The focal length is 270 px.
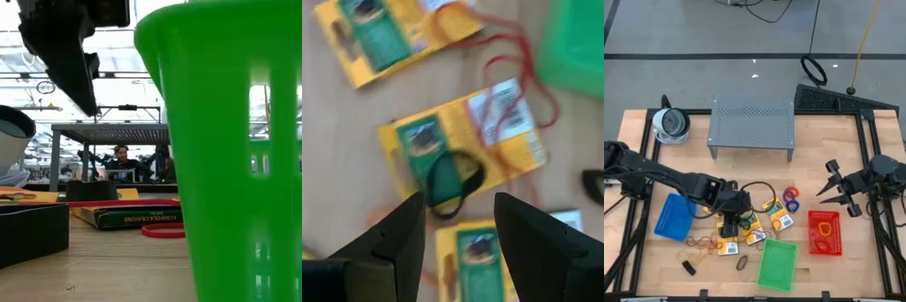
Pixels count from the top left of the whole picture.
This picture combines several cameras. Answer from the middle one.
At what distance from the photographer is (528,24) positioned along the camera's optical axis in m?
0.229

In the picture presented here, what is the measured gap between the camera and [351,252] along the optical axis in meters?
0.060

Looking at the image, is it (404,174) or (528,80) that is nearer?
(404,174)

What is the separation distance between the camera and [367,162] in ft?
0.651

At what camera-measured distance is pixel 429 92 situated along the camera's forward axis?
211mm

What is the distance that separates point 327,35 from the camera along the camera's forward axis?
0.203m

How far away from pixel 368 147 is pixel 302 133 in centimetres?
4.9

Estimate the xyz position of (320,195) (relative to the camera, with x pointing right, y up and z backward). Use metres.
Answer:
(-0.096, -0.033, -0.191)

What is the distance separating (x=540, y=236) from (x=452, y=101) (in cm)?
14.5

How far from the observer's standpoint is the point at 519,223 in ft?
0.274

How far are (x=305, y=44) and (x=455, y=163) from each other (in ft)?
0.474

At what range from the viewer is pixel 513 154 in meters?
0.202

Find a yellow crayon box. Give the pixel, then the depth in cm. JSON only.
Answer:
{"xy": [461, 143], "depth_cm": 19.9}

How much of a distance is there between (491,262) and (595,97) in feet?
0.515

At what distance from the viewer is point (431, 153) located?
19.6cm

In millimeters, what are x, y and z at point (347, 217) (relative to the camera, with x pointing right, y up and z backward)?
(-77, -48, -192)

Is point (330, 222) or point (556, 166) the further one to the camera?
point (556, 166)
